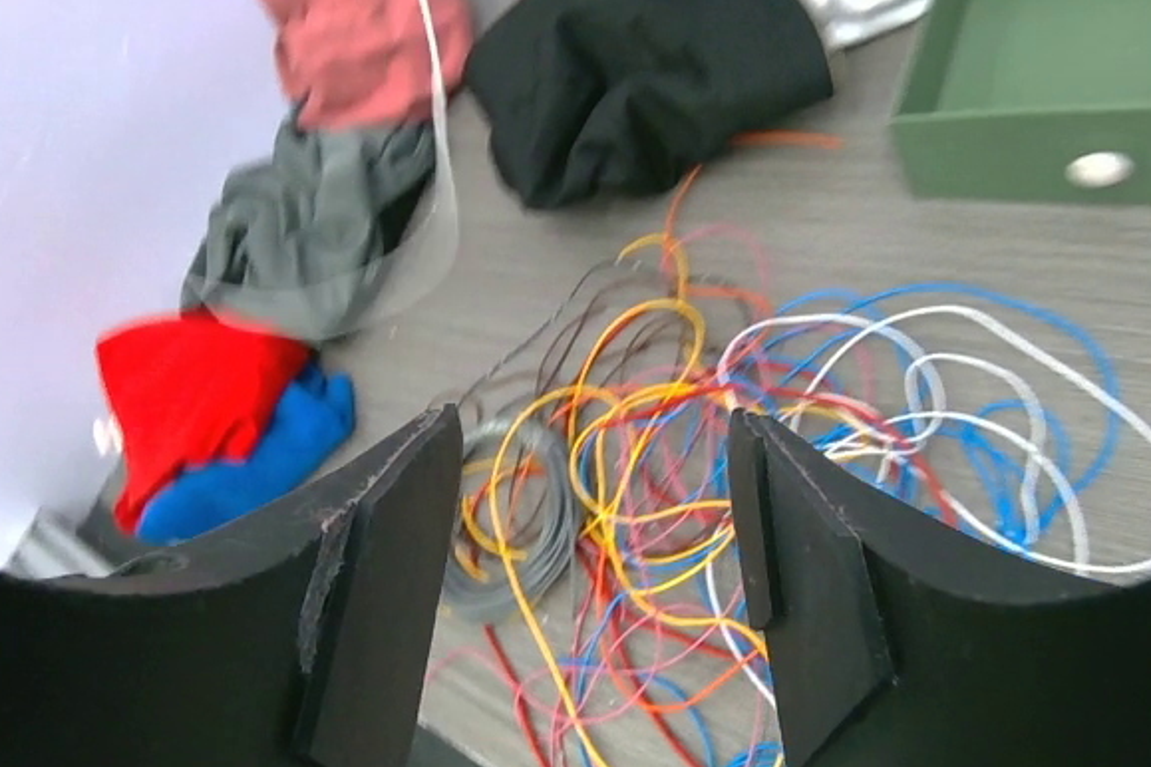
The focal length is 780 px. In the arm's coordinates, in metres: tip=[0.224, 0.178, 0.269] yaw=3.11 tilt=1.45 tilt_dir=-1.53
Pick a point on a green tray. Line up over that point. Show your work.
Green tray: pixel (1076, 72)
Spot straight below the gripper: (888, 651)
Offset right in the image ≈ 0.152 m
Offset up in the image ≈ 0.277 m
Image right, in the arm's axes = (cos(yaw), sin(yaw)) = (cos(3.11), sin(3.11)) = (-1.000, 0.032)
Image up, in the arm's axes = (-sin(yaw), cos(yaw)) = (-0.032, -1.000)
Move = offset right × image right + offset up × image up = 0.152 × (-1.000, 0.032) + 0.277 × (-0.032, -1.000) = (-0.161, -0.272) m
Target = tip + move = (0.224, 0.178) + (-0.161, -0.272) = (0.063, -0.094) m
Distance to move = √((-0.161)² + (-0.272)²) = 0.316 m
Lined up to begin with (within 0.02 m)? 0.316 ≥ 0.02, so no
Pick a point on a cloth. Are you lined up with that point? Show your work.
Cloth: pixel (627, 70)
Spot straight below the gripper: (888, 651)
Offset right in the image ≈ -0.086 m
Offset up in the image ≈ 0.352 m
Image right, in the arm's axes = (cos(yaw), sin(yaw)) = (cos(3.11), sin(3.11)) = (-1.000, 0.032)
Image up, in the arm's axes = (-sin(yaw), cos(yaw)) = (-0.032, -1.000)
Move = offset right × image right + offset up × image up = -0.086 × (-1.000, 0.032) + 0.352 × (-0.032, -1.000) = (0.075, -0.355) m
Target = tip + move = (0.224, 0.178) + (0.075, -0.355) = (0.299, -0.177) m
Distance to move = √(0.075² + (-0.355)²) = 0.363 m
Lined up (within 0.02 m)? 0.363 ≥ 0.02, so no
